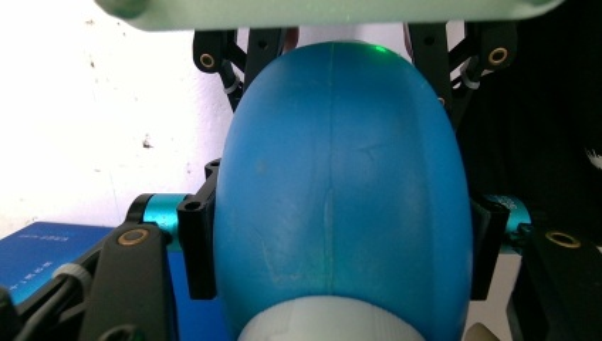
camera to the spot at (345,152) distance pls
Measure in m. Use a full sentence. The range from the camera to the spot at (345,152) is 0.062 m.
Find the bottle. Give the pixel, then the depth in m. (341,192), 0.061 m
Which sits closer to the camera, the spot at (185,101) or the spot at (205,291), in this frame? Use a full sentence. In this photo, of the spot at (185,101) and the spot at (205,291), the one closer to the camera is the spot at (205,291).
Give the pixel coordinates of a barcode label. I can't see the barcode label here.
